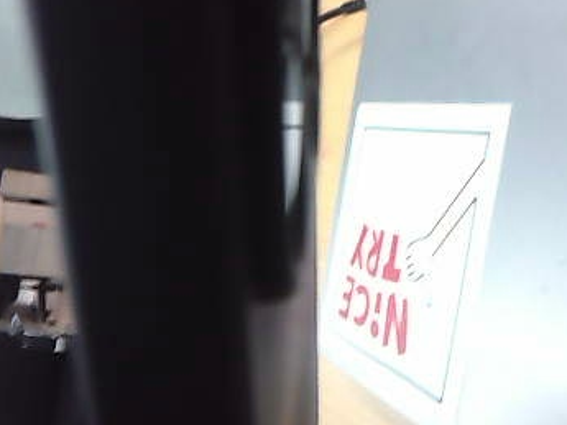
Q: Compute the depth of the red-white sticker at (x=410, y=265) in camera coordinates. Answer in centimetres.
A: 23.4
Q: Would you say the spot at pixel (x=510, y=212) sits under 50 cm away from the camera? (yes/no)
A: yes
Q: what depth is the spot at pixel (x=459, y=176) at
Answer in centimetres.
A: 21.5
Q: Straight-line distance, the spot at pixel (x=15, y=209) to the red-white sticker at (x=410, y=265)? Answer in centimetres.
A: 425.8
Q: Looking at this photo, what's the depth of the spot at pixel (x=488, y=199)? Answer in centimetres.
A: 20.0
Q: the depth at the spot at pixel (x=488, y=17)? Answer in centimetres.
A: 21.0
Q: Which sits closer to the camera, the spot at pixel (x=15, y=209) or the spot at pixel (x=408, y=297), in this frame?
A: spot at pixel (x=408, y=297)
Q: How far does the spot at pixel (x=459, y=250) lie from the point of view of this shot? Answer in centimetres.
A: 21.0
